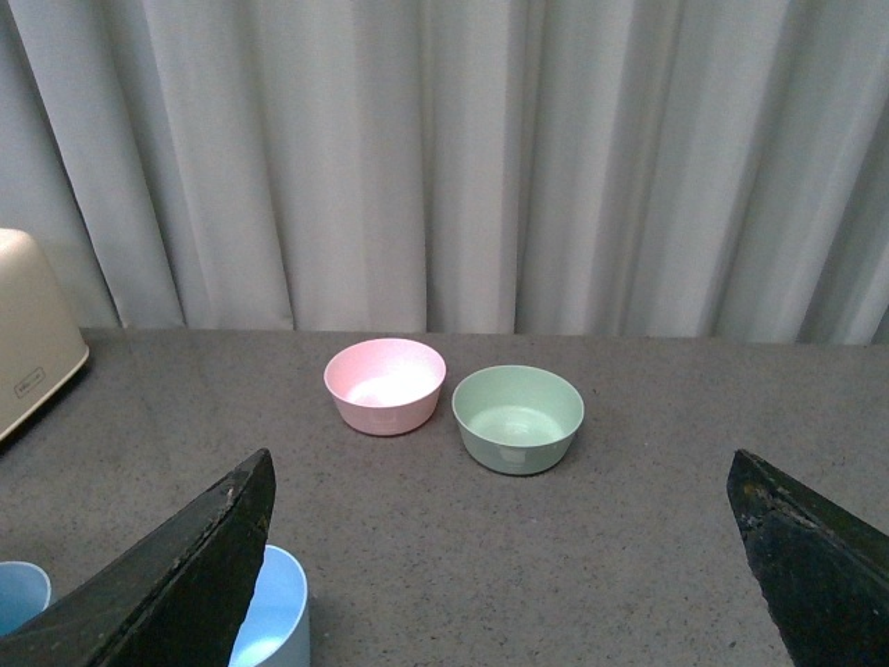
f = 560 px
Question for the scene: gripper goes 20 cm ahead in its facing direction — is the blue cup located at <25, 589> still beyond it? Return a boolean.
False

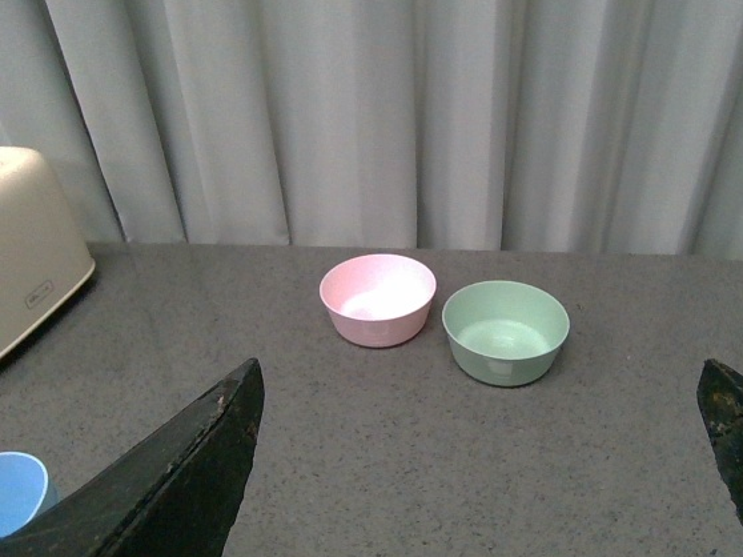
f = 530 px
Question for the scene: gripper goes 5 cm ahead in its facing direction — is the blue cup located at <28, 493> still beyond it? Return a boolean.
True

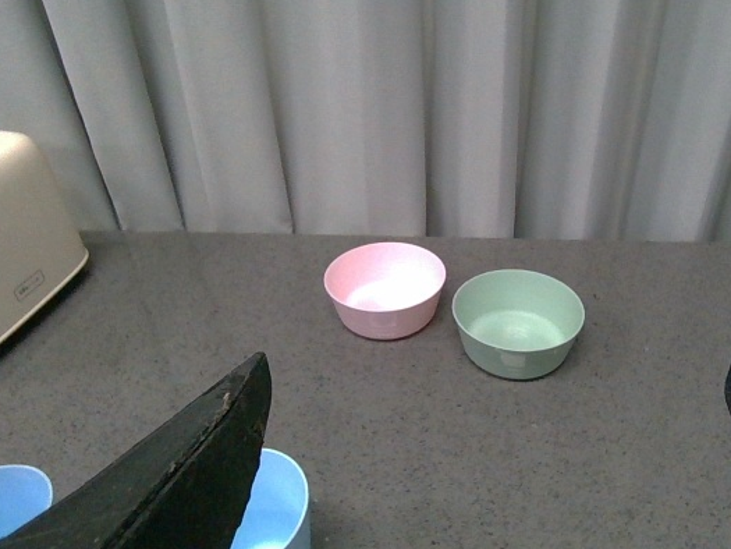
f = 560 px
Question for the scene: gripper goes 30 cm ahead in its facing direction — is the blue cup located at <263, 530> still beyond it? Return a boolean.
False

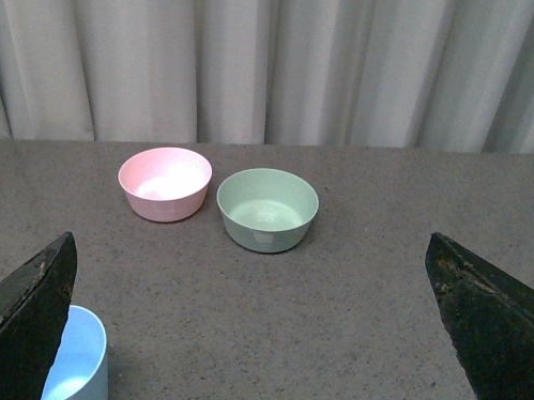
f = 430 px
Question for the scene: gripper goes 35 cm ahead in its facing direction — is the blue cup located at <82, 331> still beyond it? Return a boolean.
False

